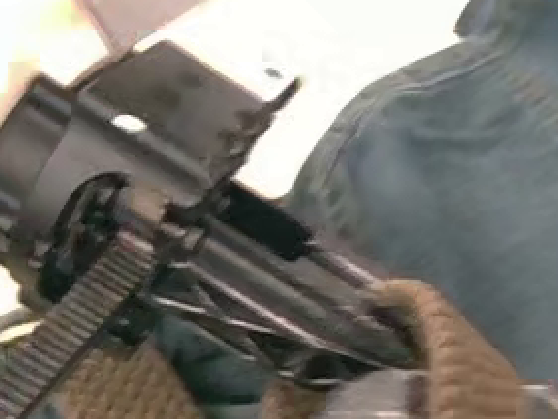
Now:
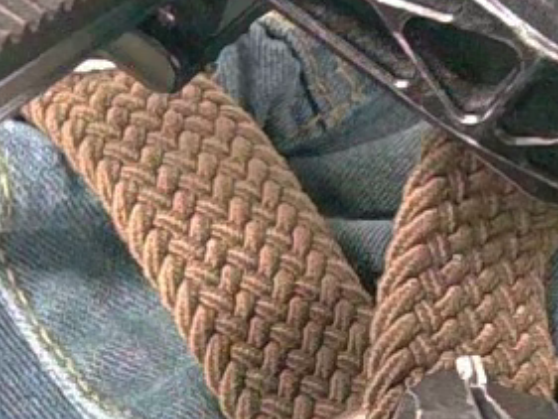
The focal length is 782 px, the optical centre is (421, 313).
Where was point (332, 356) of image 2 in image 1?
out of view
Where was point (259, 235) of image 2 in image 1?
out of view
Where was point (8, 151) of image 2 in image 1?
out of view
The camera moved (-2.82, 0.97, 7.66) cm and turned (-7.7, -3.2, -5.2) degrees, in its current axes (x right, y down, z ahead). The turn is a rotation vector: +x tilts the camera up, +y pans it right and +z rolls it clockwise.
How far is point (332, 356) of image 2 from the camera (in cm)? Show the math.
Match in image 1: out of view, so can't triangulate
Depth by eye ≈ 12.1 cm
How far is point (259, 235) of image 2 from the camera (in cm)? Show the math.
Match in image 1: out of view, so can't triangulate
Depth by eye ≈ 12.6 cm
